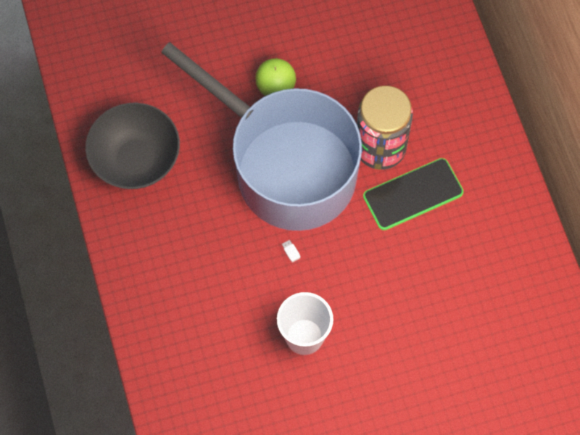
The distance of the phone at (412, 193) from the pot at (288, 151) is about 21 cm.
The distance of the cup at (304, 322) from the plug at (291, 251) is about 12 cm.
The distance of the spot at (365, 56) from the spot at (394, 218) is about 30 cm.
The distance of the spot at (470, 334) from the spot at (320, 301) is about 25 cm.
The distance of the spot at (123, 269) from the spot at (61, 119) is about 29 cm.
